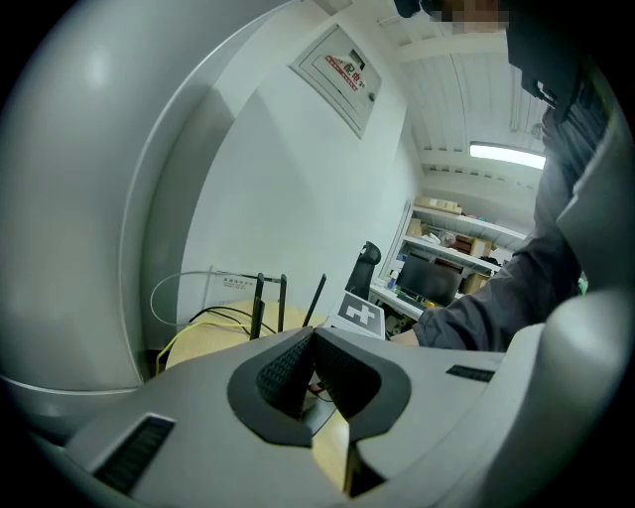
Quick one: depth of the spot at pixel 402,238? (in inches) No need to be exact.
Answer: Around 72 in.
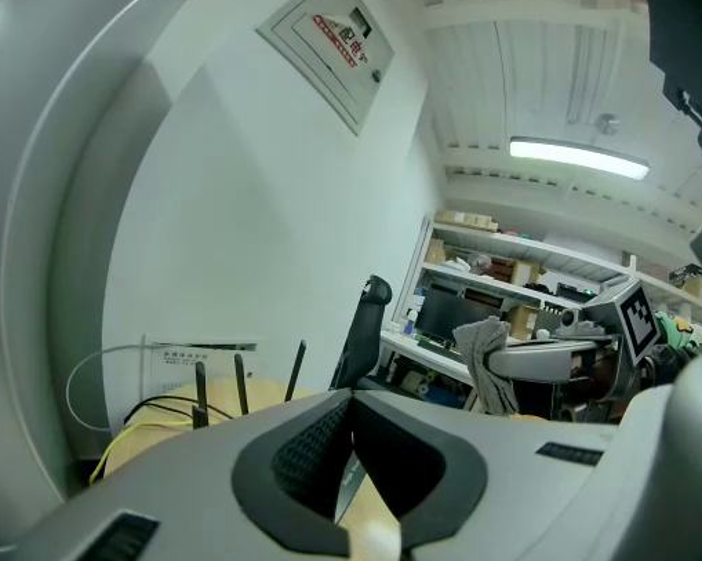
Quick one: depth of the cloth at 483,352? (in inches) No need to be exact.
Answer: Around 7 in.
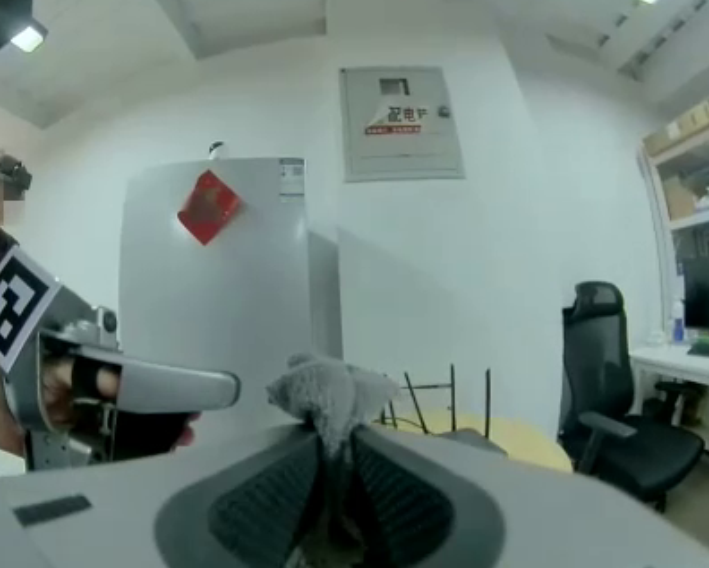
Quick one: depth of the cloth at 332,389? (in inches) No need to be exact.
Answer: Around 4 in.
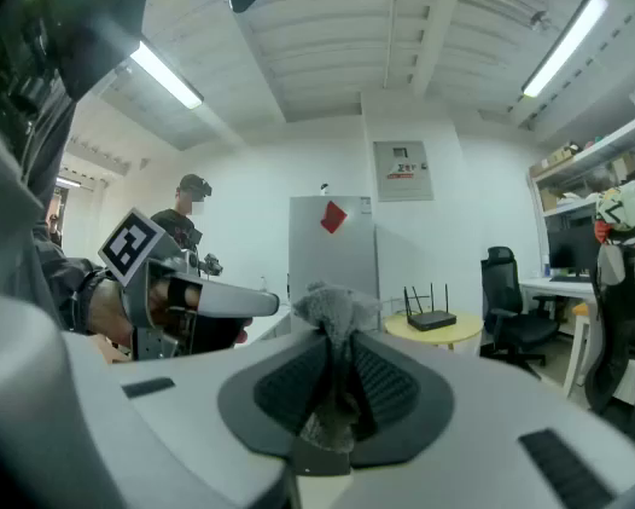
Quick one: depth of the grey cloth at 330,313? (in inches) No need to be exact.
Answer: Around 4 in.
